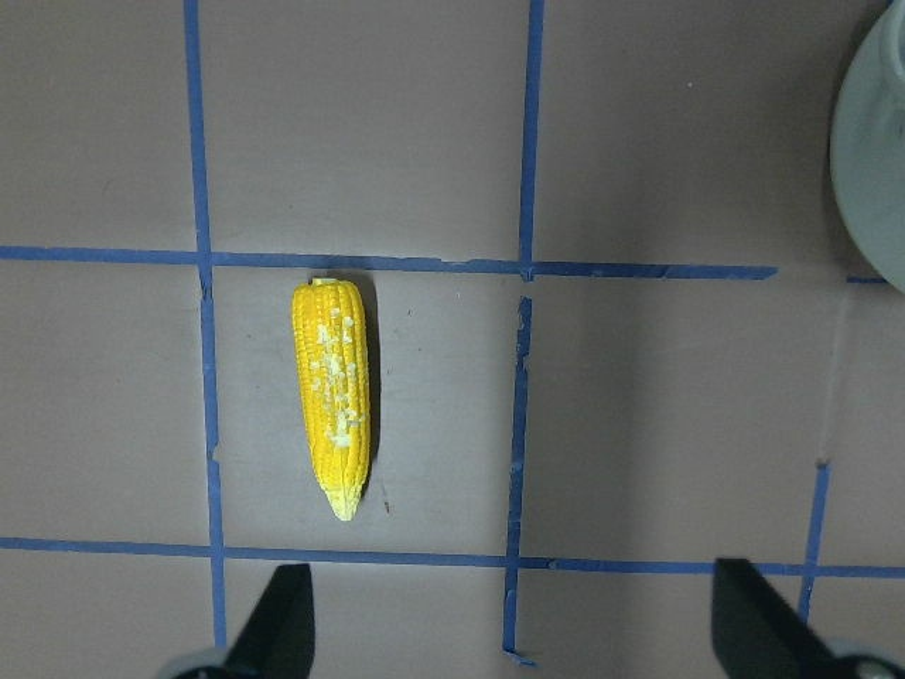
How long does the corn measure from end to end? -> ~18.2 cm
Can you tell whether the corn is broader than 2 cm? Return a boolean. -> true
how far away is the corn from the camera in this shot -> ~45.6 cm
